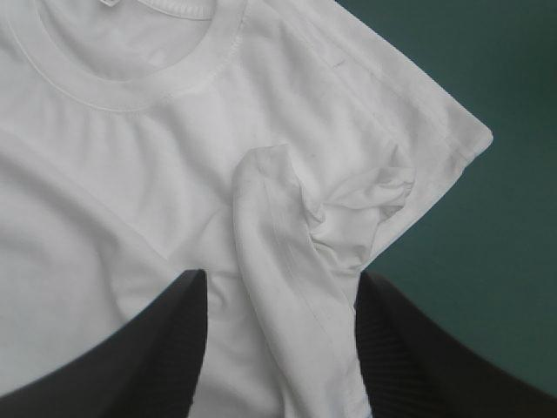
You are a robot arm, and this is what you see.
In camera coordinates, the T-shirt located at <254, 143> has a depth of 28.4 cm.
Aligning the fingers with the T-shirt located at <254, 143>, as seen in the wrist camera, takes a vertical move of 0.1 cm up.
